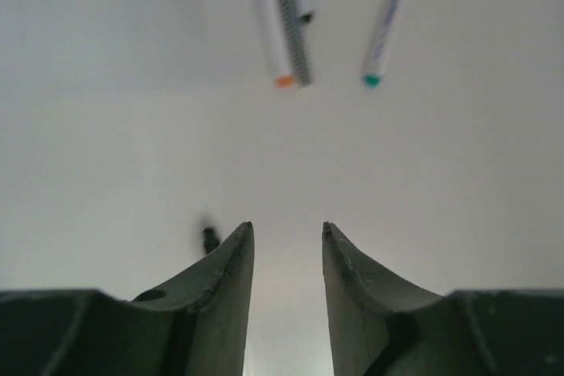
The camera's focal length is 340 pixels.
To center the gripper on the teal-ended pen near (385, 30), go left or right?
right
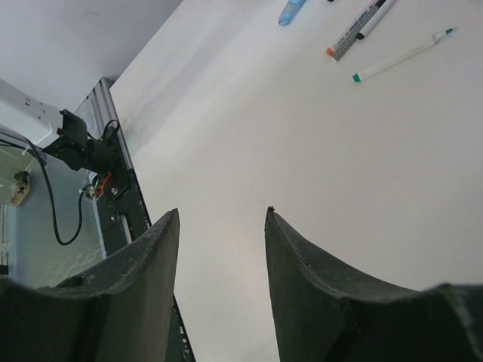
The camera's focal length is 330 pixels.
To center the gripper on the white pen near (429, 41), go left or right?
right
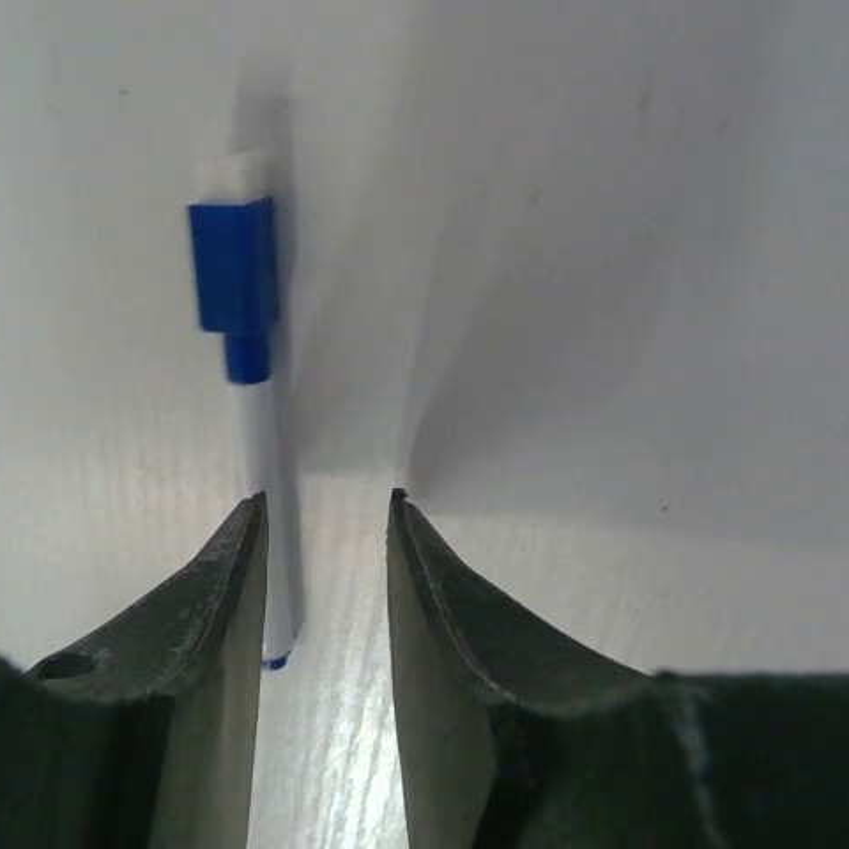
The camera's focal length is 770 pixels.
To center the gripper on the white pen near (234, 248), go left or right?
left
